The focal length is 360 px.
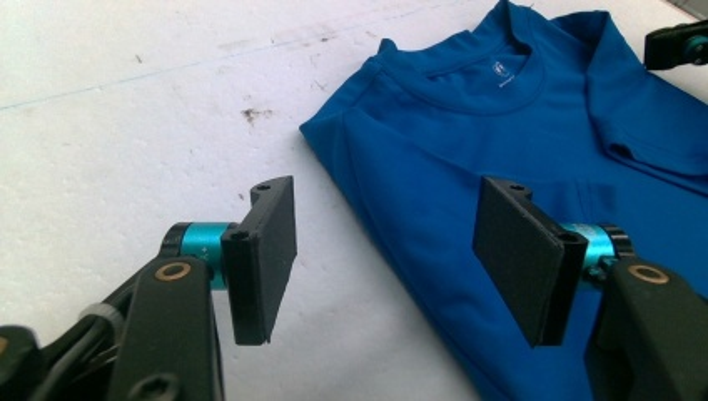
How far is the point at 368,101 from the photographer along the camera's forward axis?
0.579 feet

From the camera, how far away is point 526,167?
0.179 metres

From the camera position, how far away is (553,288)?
7.1cm

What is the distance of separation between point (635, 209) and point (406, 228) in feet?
0.441

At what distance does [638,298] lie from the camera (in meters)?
0.060

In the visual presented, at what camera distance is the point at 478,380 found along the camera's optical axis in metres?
0.111

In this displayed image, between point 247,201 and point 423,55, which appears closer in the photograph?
point 247,201

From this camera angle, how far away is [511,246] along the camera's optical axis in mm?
86

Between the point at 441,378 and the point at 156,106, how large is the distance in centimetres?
15.0

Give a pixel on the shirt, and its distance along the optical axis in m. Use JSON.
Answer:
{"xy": [518, 126], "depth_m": 0.198}

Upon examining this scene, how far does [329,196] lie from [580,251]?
92 millimetres

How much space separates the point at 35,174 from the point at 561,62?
0.971ft

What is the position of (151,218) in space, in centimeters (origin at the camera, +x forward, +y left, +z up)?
(12.0, 6.7, -0.6)

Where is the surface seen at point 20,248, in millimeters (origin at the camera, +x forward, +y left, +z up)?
(105, 97, -14)

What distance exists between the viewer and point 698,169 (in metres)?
0.207

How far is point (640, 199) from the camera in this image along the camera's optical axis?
0.186m

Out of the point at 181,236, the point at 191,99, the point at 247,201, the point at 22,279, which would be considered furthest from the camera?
the point at 191,99

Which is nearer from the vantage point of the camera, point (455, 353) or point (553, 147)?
point (455, 353)
